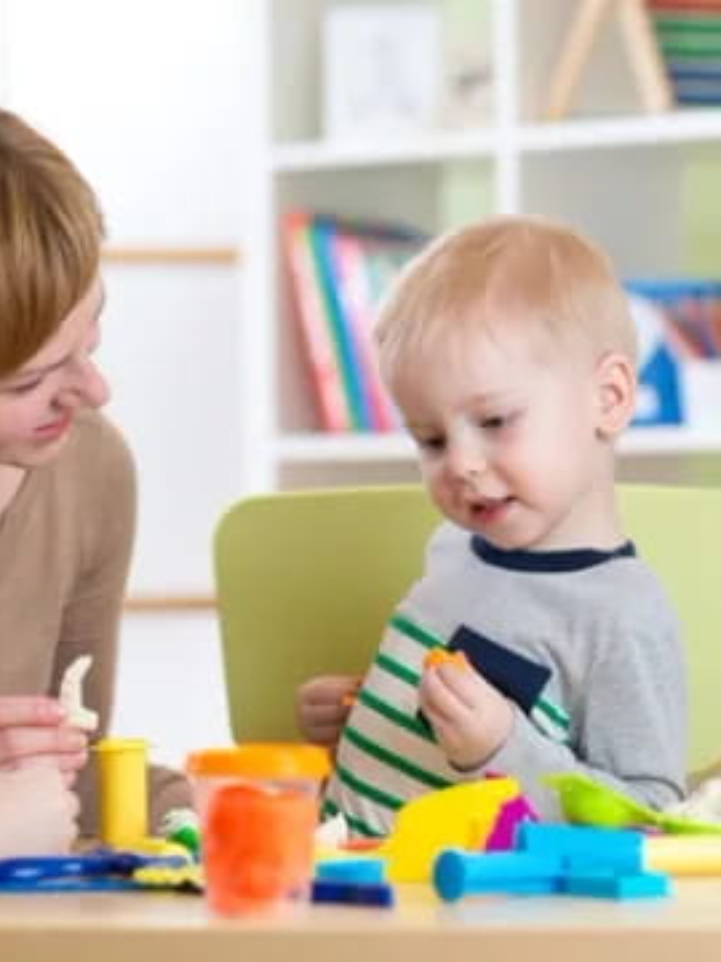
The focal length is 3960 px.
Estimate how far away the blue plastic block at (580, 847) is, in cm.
176.1
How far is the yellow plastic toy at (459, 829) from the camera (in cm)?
183.2
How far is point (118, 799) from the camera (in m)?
1.930
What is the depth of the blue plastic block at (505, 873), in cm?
175.4
